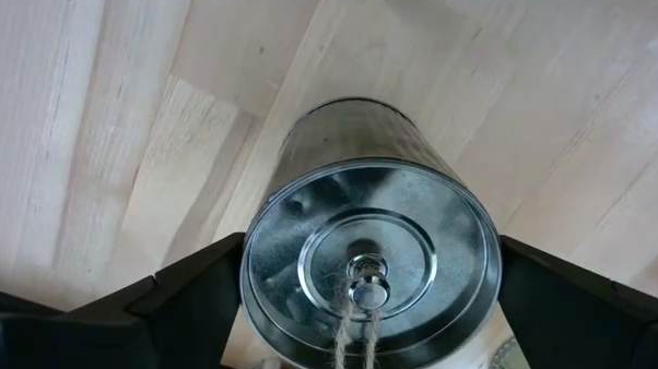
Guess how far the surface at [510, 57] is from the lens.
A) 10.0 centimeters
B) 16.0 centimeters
B) 16.0 centimeters
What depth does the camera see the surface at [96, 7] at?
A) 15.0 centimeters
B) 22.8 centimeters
A) 15.0 centimeters
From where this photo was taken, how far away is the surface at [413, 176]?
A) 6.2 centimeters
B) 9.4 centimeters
B) 9.4 centimeters
